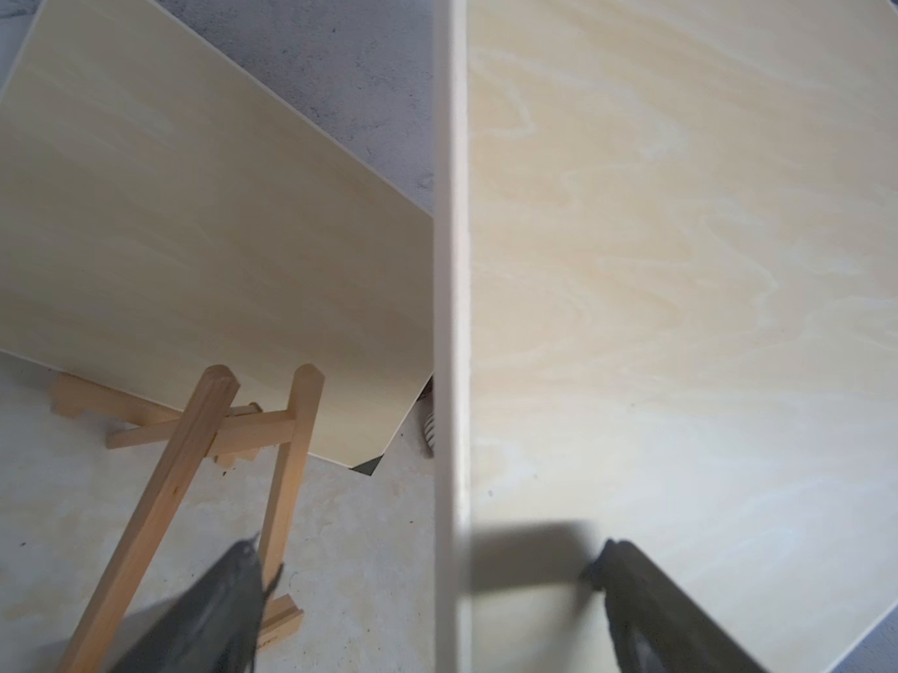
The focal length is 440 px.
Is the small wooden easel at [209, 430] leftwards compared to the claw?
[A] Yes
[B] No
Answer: A
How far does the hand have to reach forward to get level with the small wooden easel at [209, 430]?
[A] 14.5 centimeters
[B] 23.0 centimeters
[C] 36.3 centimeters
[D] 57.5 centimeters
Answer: A
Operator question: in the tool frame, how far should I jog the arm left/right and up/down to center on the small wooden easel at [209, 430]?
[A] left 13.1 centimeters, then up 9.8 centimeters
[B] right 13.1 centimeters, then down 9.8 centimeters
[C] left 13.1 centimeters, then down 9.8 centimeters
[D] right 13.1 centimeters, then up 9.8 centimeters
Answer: C
